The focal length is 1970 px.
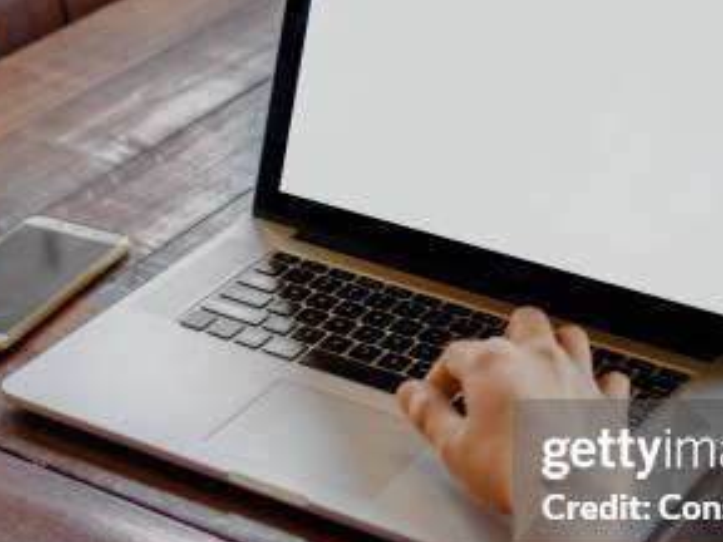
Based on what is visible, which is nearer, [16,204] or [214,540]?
[214,540]

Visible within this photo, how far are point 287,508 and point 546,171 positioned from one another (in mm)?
282

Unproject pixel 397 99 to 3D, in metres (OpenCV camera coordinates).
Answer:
(0.02, -0.11, 1.29)

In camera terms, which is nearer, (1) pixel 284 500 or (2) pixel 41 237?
(1) pixel 284 500

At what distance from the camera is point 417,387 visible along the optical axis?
1139 mm

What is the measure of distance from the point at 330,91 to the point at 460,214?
128 millimetres

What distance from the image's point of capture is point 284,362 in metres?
1.22

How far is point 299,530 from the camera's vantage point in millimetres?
1105

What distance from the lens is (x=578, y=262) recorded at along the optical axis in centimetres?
123

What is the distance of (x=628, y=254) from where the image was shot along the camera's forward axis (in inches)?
47.8

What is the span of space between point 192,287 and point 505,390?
295 mm

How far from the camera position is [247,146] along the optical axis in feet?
5.05

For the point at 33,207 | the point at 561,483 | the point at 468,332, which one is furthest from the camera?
the point at 33,207

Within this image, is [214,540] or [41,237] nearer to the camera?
[214,540]

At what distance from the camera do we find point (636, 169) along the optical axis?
1211 mm

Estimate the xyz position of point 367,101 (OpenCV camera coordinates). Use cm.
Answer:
(0, -11, 130)

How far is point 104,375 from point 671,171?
37cm

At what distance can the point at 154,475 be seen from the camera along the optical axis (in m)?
1.16

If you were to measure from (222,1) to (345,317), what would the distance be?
0.63 meters

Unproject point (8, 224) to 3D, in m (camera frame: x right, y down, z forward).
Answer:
(-0.26, -0.03, 1.43)

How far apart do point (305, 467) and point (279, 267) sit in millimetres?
218

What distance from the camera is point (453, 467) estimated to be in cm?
109

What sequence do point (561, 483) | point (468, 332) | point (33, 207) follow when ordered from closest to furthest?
point (561, 483)
point (468, 332)
point (33, 207)
